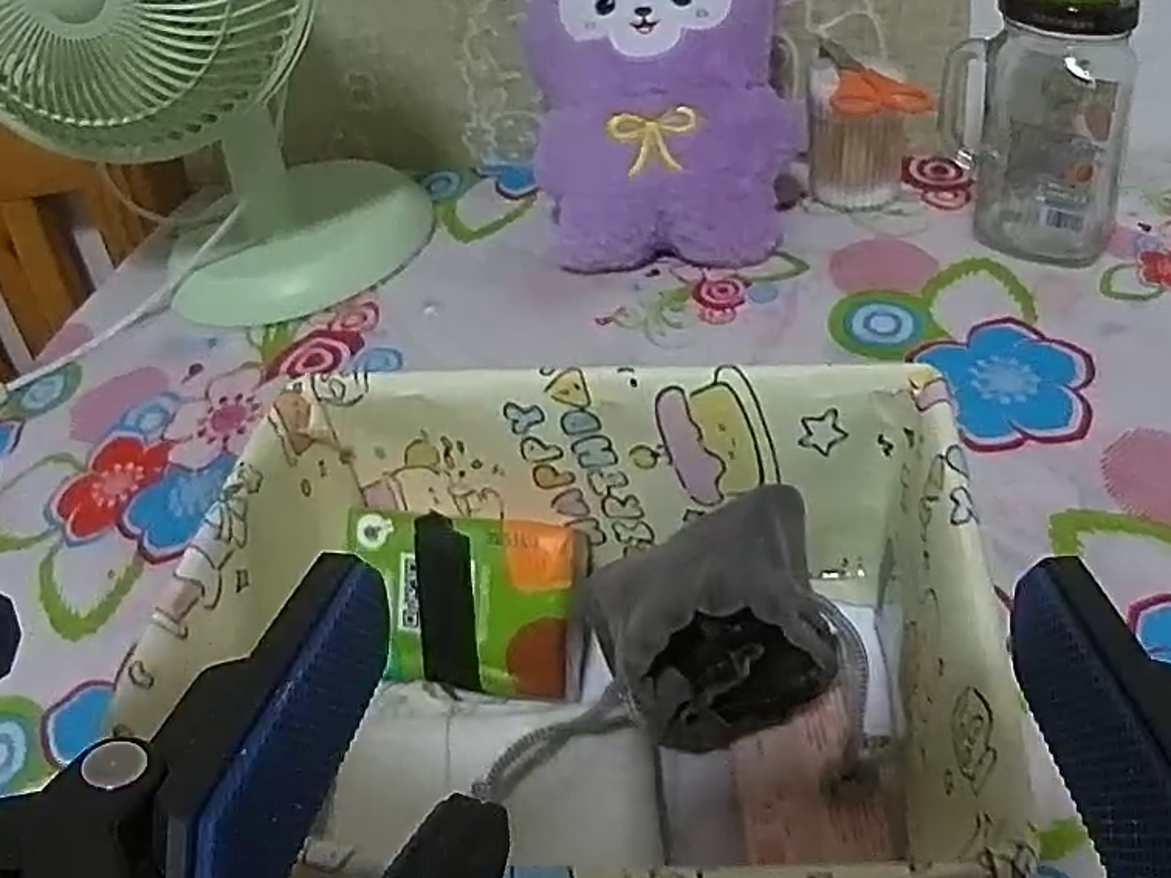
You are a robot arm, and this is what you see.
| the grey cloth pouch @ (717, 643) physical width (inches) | 2 |
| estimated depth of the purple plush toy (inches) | 18 |
